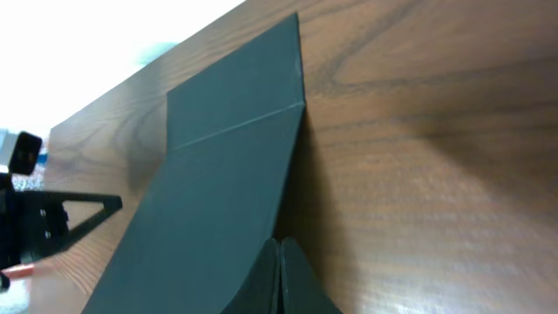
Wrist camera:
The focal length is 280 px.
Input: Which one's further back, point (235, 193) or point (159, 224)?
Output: point (159, 224)
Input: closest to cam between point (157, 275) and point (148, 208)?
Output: point (157, 275)
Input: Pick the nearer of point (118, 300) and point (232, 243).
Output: point (232, 243)
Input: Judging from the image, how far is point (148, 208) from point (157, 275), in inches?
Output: 3.8
